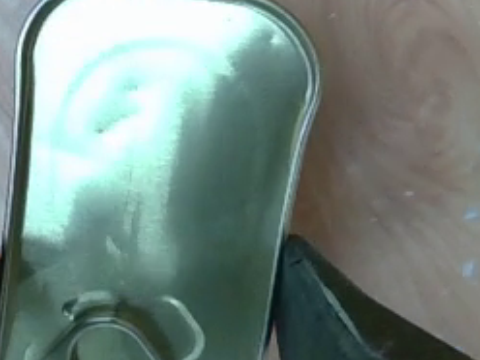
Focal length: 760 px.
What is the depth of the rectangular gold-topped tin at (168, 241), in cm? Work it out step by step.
True size ≈ 4.9 cm
Edge pixels: (9, 211), (275, 262)
Apparent size = sqrt((275 - 9)^2 + (262 - 211)^2) = 271 px
Distance from the camera = focal length * true size / apparent size = 760 * 4.9 / 271 = 13.7 cm
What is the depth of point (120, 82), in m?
0.131
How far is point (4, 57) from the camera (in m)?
0.188
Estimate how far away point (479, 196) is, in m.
0.184
